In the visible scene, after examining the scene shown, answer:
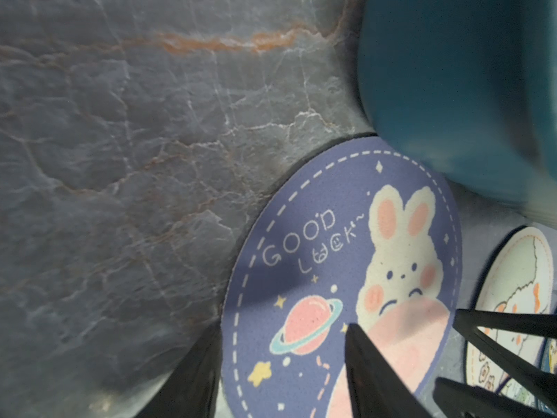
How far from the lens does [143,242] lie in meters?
0.08

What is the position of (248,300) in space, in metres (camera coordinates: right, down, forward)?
(-0.013, 0.036, 0.100)

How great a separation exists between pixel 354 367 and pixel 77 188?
0.353 ft

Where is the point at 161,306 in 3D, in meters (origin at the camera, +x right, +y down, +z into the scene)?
(-0.043, 0.033, 0.086)

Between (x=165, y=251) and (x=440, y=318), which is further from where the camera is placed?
(x=440, y=318)

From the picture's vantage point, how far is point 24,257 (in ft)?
0.22

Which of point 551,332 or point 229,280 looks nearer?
point 229,280

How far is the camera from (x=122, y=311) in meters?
0.08

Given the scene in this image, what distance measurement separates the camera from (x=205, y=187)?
88 millimetres

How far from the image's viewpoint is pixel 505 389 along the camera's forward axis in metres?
0.23

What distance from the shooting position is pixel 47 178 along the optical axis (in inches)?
2.68

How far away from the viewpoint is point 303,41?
99 mm

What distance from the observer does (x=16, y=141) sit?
64mm

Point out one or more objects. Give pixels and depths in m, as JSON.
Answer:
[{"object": "purple bunny coaster", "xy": [332, 253], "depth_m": 0.117}, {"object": "teal storage box", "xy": [447, 90], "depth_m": 0.071}]

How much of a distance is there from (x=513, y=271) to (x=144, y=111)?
0.31 m

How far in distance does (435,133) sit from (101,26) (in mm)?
115

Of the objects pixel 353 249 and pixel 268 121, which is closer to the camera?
pixel 268 121

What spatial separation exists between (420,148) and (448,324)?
5.65 inches
